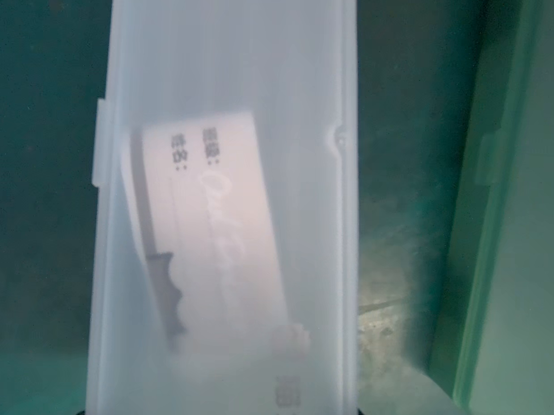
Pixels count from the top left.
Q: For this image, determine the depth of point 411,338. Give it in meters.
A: Around 0.152 meters.
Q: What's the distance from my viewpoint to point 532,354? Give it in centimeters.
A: About 13.6 centimeters.
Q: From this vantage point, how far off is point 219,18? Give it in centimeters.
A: Depth: 9.6 centimeters.
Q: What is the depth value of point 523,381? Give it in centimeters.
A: Maybe 13.6 centimeters.
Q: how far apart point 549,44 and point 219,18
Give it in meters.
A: 0.112 meters
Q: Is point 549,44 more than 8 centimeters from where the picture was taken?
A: Yep.
